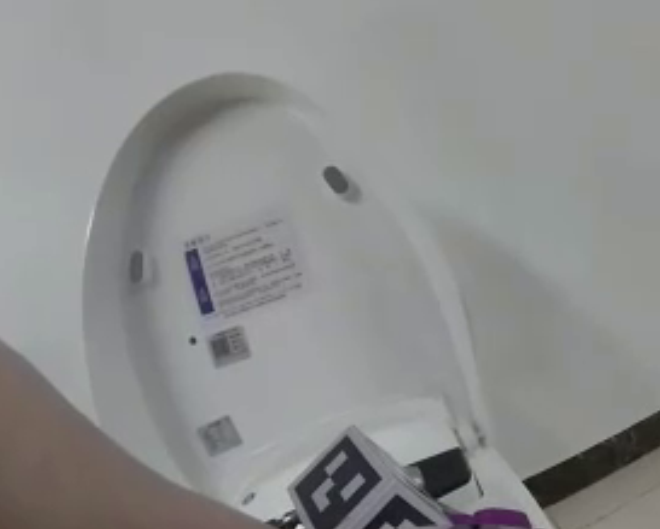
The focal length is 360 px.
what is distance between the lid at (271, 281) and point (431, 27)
462 millimetres

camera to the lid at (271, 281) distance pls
459 millimetres

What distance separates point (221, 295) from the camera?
465 millimetres

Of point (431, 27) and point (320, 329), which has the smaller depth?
point (320, 329)

